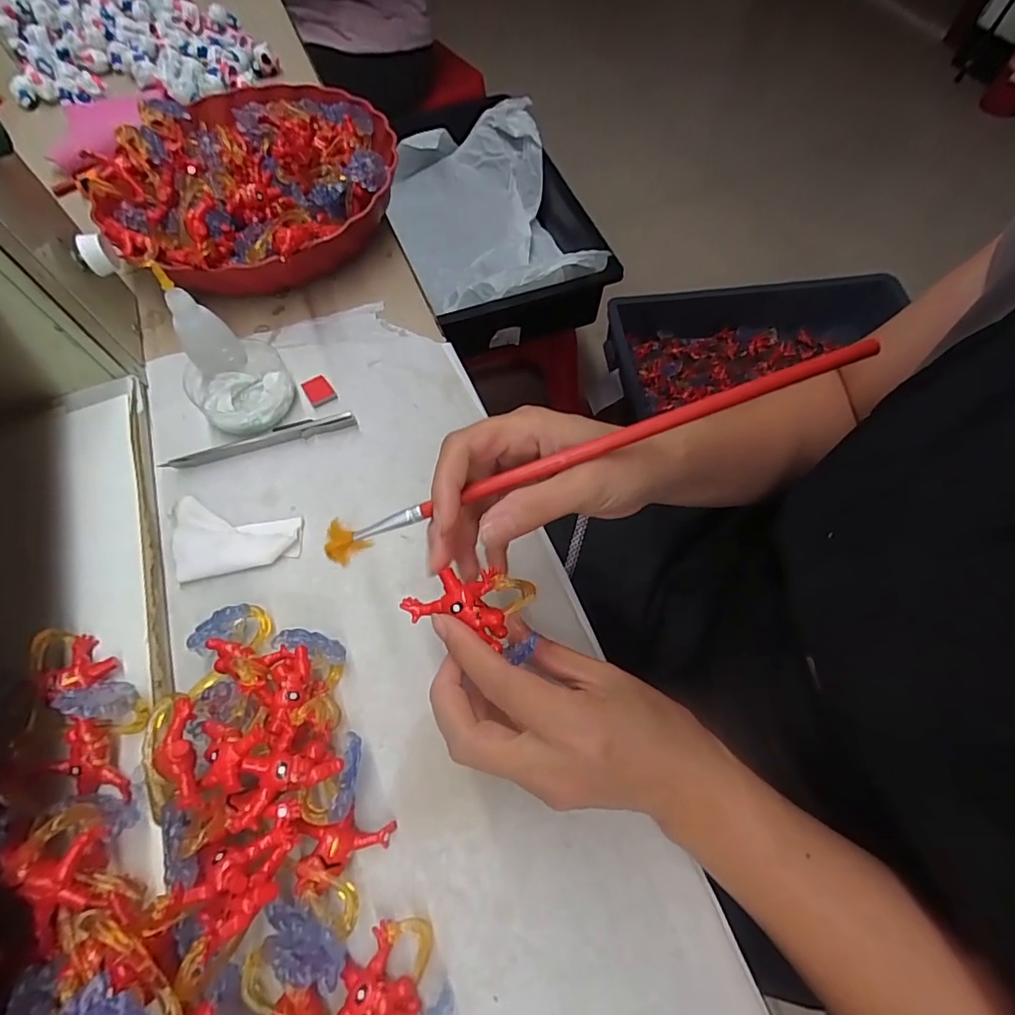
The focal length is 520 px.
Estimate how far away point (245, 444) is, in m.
0.353
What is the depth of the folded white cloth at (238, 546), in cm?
32.9
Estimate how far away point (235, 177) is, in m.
0.402
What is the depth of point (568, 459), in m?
0.225
